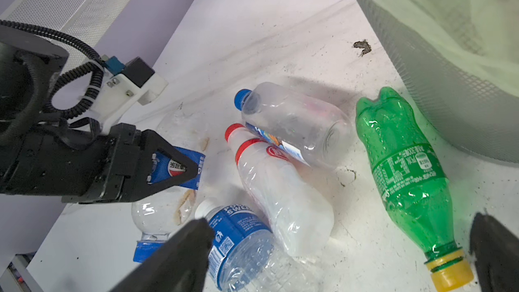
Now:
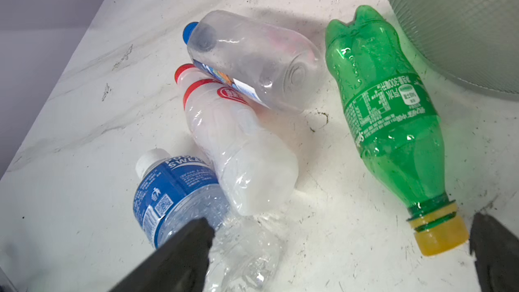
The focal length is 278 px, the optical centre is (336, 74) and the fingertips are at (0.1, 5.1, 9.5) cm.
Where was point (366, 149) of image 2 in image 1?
[391, 203]
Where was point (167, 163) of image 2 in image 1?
[226, 210]
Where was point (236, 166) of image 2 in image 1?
[288, 214]
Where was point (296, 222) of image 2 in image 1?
[330, 266]
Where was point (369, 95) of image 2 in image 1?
[393, 160]
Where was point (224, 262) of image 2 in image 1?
out of view
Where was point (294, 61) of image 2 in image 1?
[330, 128]
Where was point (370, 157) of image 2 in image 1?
[394, 210]
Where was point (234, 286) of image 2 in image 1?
out of view
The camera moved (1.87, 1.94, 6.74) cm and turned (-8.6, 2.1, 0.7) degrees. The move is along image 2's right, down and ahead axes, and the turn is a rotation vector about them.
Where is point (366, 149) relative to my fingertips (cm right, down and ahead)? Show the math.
Match in image 1: (391, 203)
Lens distortion: small
Corrected for the turn = (391, 203) rotated by (8.6, -2.1, -0.7) degrees = (379, 154)
Disparity in x = 379 - 366 = 13 px
Pixels from centre = 379 - 336 = 43 px
Depth = (focal length * move right - pixels from centre * move ahead) / disparity = (278 * 1.87 - 43 * 6.74) / 13 = (519.86 - 289.82) / 13 = 230.04 / 13 = 17.7 cm
Right of the camera ≈ 1.9 cm
Down from the camera ≈ 4.5 cm
Offset = (right, down, depth) - fingertips = (1.9, 4.5, 17.7) - (0.1, 5.1, 9.5) = (1.8, -0.6, 8.2) cm
Between the fingers? no
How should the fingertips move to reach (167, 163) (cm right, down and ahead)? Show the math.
Match in image 1: (226, 210)
Lens distortion: small
Corrected for the turn = (226, 210) rotated by (8.6, -2.1, -0.7) degrees = (222, 164)
Disparity in x = 222 - 167 = 55 px
Pixels from centre = 222 - 336 = -114 px
Depth = (focal length * move right - pixels from centre * move ahead) / disparity = (278 * 1.87 - (-114) * 6.74) / 55 = (519.86 - (-768.36)) / 55 = 1288.22 / 55 = 23.4 cm
Right of the camera ≈ -14.2 cm
Down from the camera ≈ 7.0 cm
Offset = (right, down, depth) - fingertips = (-14.2, 7.0, 23.4) - (0.1, 5.1, 9.5) = (-14.3, 1.9, 13.9) cm
Between the fingers? no
